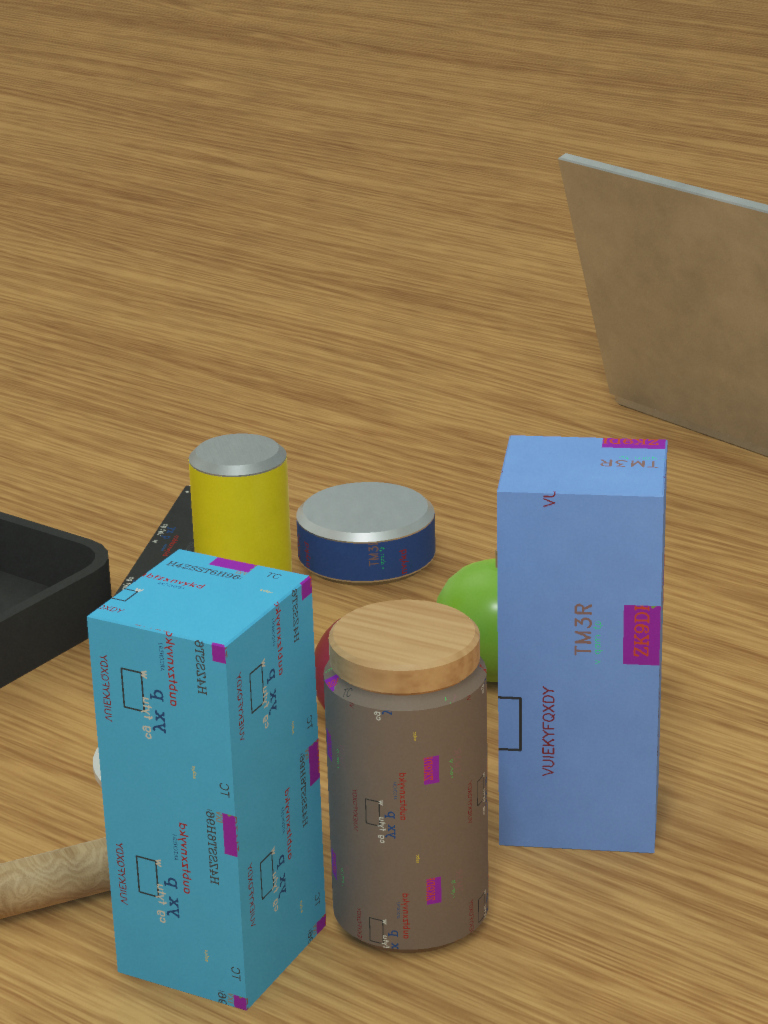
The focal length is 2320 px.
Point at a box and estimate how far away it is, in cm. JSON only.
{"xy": [210, 774], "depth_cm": 97.4}
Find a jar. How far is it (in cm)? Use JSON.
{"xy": [407, 774], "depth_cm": 101.0}
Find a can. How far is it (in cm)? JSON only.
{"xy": [366, 533], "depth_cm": 139.0}
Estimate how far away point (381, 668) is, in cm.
99.4
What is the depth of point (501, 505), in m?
1.060
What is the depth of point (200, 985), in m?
1.025
